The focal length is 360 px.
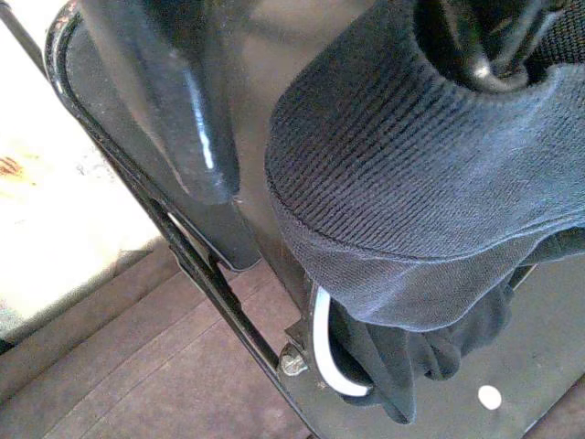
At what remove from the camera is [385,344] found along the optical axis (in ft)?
0.67

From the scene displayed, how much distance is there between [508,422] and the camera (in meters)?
0.33

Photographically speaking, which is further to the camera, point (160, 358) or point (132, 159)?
point (160, 358)

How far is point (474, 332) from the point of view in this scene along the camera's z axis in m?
0.27

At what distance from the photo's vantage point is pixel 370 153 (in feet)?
0.21

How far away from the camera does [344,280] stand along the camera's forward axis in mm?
107

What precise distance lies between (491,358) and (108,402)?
50.8 centimetres

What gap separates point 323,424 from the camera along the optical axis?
318 mm

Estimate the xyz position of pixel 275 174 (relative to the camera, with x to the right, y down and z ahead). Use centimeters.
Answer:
(-0.4, -1.1, 7.8)

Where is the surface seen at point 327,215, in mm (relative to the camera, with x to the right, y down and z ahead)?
(7, -2, 75)

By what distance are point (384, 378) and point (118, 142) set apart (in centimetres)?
29.4

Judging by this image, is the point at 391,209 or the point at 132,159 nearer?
the point at 391,209

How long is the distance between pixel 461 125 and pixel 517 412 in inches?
14.74

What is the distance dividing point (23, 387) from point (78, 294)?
0.23 m

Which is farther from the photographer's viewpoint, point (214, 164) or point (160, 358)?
point (160, 358)

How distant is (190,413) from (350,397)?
42.9 centimetres

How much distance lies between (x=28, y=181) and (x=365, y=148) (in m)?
0.79

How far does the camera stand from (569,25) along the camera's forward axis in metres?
0.06

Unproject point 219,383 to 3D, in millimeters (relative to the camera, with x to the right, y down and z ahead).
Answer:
(-111, 242, 560)

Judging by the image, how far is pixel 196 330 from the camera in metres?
0.57

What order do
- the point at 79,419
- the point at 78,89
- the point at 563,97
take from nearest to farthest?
the point at 563,97 < the point at 78,89 < the point at 79,419

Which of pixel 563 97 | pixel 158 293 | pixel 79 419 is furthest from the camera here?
pixel 158 293

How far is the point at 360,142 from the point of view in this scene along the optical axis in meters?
0.06
